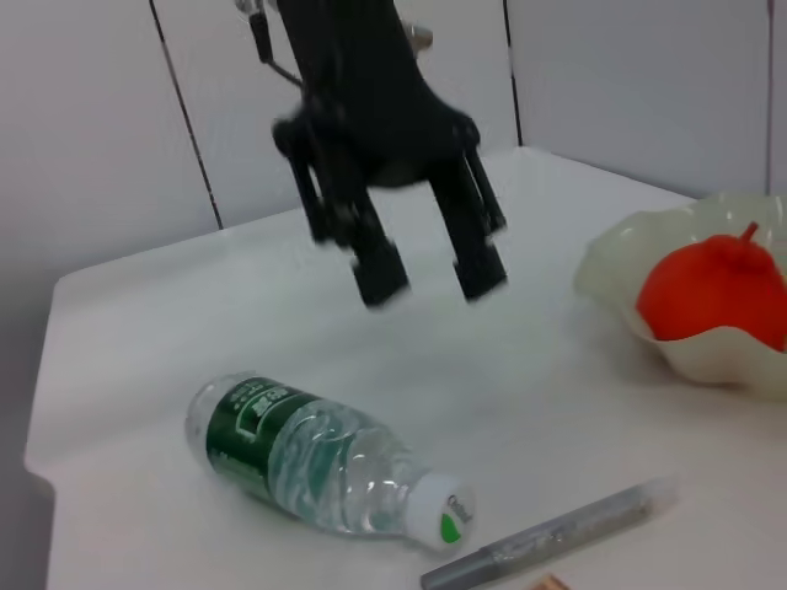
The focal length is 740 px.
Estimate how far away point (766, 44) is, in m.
0.58
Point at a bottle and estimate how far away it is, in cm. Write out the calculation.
Pixel: (308, 454)
Endpoints: (303, 520), (357, 411)
Size in the image = √((357 - 303)² + (520 - 411)²) = 122 px
True size ≈ 6.0 cm
Depth = focal length × true size / size in the image = 740 × 6.0 / 122 = 36.4 cm
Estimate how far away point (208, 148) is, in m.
0.86
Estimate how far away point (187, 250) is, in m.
0.84
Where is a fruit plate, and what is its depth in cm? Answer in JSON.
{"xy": [722, 355], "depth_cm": 39.4}
